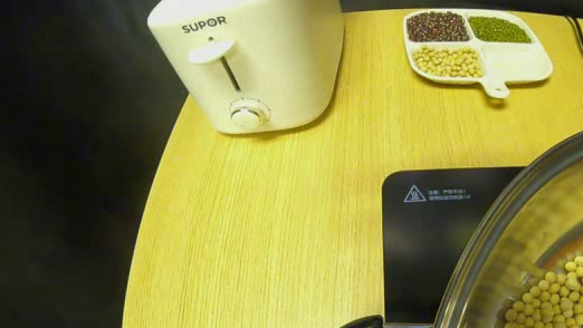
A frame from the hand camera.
I want the one farther from the camera, the spot at pixel x=125, y=59 or the spot at pixel x=180, y=269.
The spot at pixel x=125, y=59.
I want the one farther from the camera, the spot at pixel x=255, y=23 or the spot at pixel x=315, y=150.
The spot at pixel x=315, y=150.
I want the one farther from the camera, the spot at pixel x=336, y=272 or the spot at pixel x=398, y=66.
The spot at pixel x=398, y=66.
Is the spot at pixel x=251, y=135 less than 6 inches out from the lens? (yes/no)
No.
